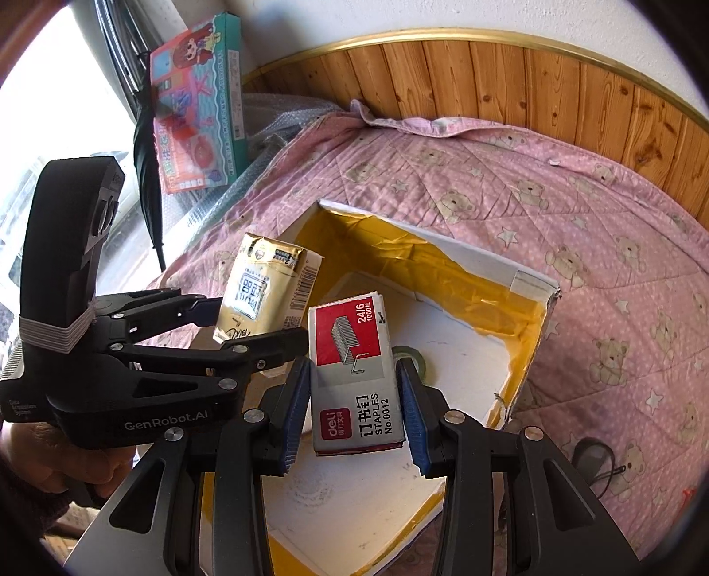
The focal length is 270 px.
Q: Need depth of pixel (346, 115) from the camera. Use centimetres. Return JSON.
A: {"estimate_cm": 51.9}
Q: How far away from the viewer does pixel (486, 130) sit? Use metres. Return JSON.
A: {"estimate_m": 0.382}
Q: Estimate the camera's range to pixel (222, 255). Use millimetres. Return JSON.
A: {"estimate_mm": 439}
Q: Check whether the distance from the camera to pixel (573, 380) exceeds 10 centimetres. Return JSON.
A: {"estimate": true}
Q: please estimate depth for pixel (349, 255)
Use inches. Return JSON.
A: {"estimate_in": 12.4}
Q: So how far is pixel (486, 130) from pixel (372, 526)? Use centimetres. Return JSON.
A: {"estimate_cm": 58.9}
